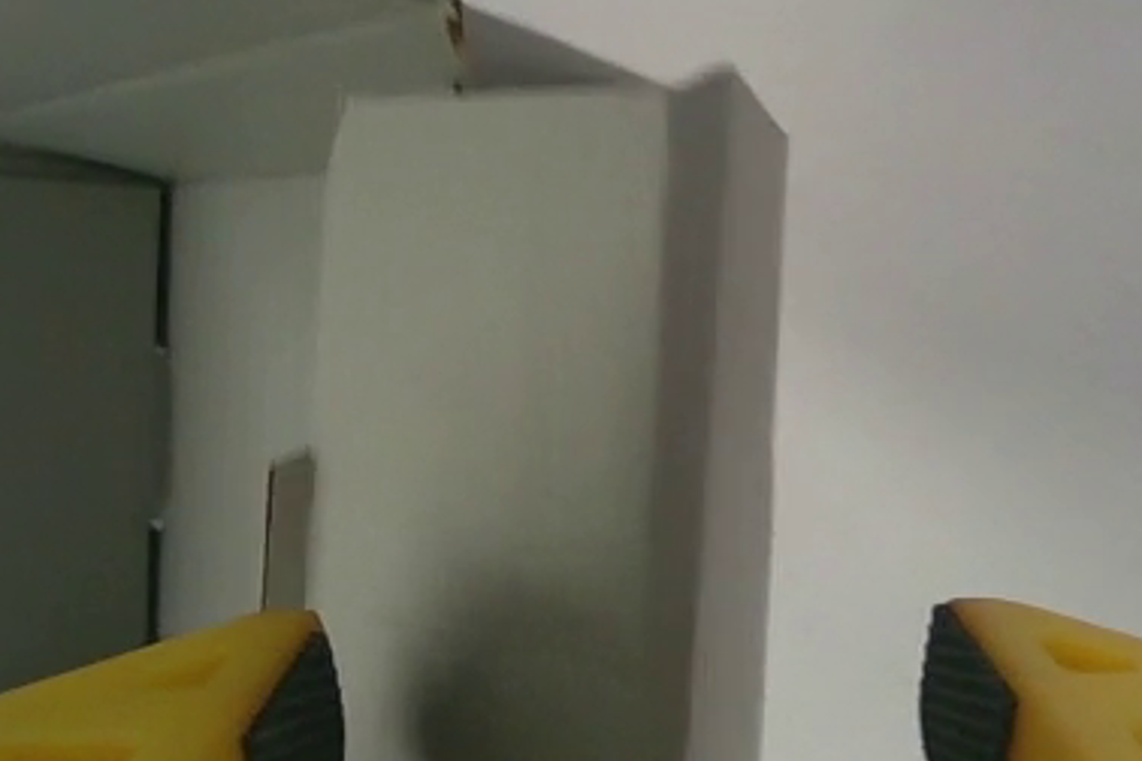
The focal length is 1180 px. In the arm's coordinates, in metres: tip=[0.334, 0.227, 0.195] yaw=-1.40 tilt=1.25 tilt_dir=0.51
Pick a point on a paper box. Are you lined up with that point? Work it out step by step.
Paper box: pixel (545, 493)
Where the gripper would land if lowered straight down: (638, 663)
Error right in the picture ~ 0.000 m
Error up in the picture ~ 0.011 m
Picture right, in the arm's axes = (cos(yaw), sin(yaw)) = (cos(-1.40), sin(-1.40)) = (0.170, -0.985)
Picture up, in the arm's axes = (-sin(yaw), cos(yaw)) = (0.985, 0.170)
Move = error right * picture right + error up * picture up = 0.000 * (0.170, -0.985) + 0.011 * (0.985, 0.170) = (0.011, 0.002) m
Target = tip + move = (0.334, 0.227) + (0.011, 0.002) = (0.345, 0.229) m
Length of the move = sqrt(0.011**2 + 0.002**2) = 0.011 m
Lined up (within 0.02 m)? 0.011 < 0.02, so yes
